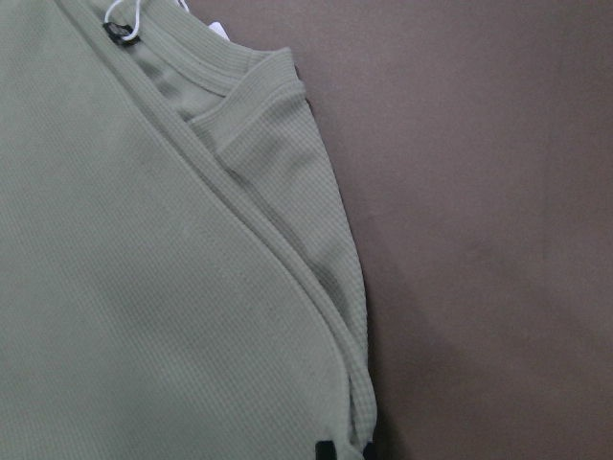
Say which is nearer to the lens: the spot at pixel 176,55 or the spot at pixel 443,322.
The spot at pixel 443,322.
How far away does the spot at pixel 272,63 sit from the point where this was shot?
19.9 centimetres.
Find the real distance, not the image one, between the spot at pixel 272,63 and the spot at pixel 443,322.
13.2 centimetres.
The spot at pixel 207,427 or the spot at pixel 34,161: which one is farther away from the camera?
The spot at pixel 34,161.
